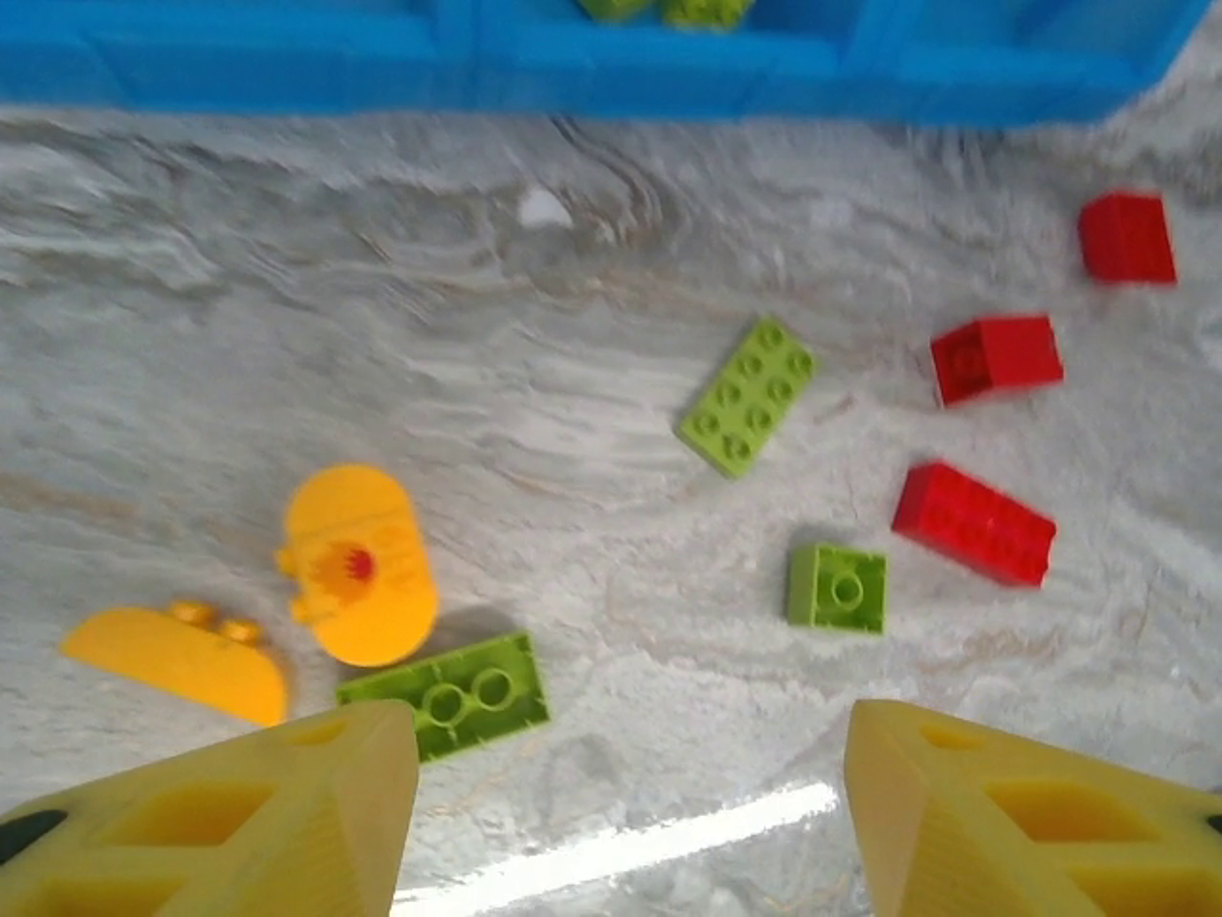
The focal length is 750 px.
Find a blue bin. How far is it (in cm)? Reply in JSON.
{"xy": [913, 62], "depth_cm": 29.4}
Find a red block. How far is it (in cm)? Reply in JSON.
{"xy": [951, 514], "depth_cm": 30.6}
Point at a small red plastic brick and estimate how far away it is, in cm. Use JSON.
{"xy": [999, 352], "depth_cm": 31.1}
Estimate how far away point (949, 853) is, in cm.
6.5
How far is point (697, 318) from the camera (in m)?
0.312
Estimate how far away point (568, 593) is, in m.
0.277
